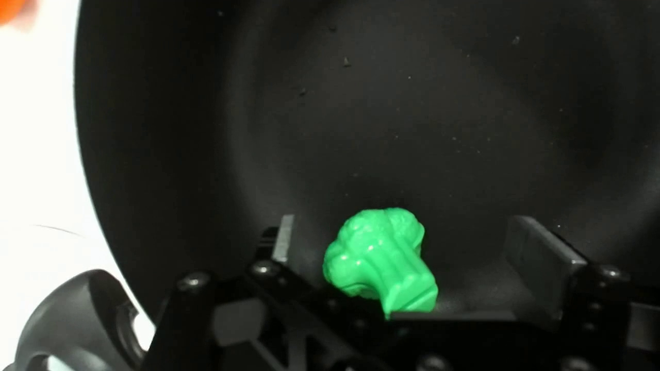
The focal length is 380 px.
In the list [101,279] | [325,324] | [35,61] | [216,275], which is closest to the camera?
[325,324]

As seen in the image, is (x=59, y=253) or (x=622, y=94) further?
(x=59, y=253)

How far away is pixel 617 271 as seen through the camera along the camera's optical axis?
11.6 cm

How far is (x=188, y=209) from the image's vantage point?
7.29 inches

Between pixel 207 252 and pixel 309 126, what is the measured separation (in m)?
0.089

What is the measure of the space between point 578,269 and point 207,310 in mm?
113

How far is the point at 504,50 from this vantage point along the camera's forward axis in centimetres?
19.4

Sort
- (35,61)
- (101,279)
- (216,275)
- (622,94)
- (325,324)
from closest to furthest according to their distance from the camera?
1. (325,324)
2. (216,275)
3. (101,279)
4. (622,94)
5. (35,61)

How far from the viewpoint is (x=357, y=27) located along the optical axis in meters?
0.201

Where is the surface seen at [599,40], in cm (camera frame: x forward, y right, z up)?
(18.1, 12.9, 7.0)

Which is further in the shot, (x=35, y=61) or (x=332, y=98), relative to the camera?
(x=35, y=61)

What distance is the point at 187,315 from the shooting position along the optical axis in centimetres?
9.4

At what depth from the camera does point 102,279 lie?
0.156 metres

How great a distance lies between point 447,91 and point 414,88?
1.7cm

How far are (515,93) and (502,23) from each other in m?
0.035

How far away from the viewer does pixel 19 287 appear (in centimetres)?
29.2

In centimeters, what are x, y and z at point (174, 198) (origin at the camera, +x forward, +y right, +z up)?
(17.8, -7.3, -0.6)

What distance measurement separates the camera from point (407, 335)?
0.082 m

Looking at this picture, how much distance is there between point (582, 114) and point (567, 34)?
4.0cm

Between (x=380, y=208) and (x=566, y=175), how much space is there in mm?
100

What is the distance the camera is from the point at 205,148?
7.92 inches

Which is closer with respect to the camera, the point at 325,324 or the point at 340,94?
the point at 325,324

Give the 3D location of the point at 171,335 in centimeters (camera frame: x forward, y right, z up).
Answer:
(8.8, -3.7, -3.5)
